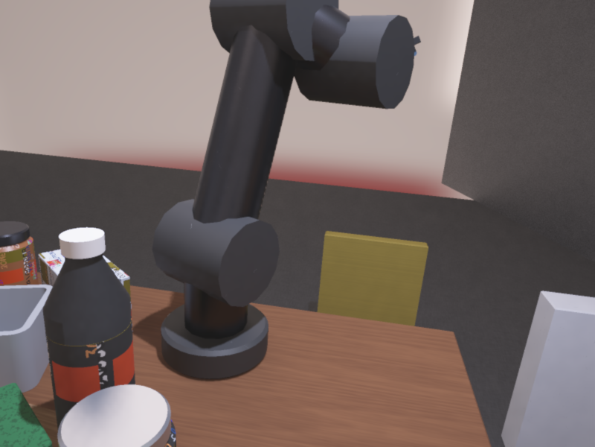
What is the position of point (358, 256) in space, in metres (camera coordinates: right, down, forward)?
(0.207, 0.112, 1.491)

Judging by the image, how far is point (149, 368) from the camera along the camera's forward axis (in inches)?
18.59

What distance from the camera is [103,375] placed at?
13.22 inches

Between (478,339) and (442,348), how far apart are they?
5.502 feet

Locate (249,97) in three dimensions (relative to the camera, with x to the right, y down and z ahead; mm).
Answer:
(-47, -122, 431)

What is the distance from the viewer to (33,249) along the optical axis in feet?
1.914

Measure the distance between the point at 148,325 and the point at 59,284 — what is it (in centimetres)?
24.3

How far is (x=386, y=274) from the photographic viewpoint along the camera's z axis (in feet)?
4.903

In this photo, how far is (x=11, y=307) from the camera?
489 millimetres

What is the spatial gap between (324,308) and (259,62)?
48.75 inches

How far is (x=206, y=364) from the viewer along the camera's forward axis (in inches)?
17.79

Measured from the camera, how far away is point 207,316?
0.463m

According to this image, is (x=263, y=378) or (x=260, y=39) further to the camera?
(x=263, y=378)

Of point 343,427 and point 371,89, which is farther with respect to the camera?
point 371,89

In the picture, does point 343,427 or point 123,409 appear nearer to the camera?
point 123,409

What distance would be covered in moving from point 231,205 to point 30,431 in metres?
0.248

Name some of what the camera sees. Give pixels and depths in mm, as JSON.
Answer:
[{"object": "bottle", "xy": [87, 323], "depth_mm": 317}]

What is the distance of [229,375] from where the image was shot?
46.2 centimetres
